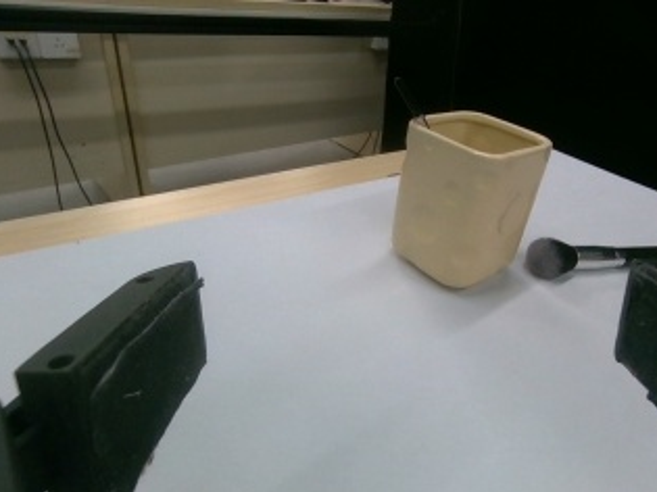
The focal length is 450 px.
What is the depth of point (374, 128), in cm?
192.6
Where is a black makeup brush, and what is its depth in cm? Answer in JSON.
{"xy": [597, 255], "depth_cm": 37.3}
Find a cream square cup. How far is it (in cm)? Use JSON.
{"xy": [468, 192], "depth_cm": 29.0}
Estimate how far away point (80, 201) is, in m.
1.32
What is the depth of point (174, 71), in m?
1.33
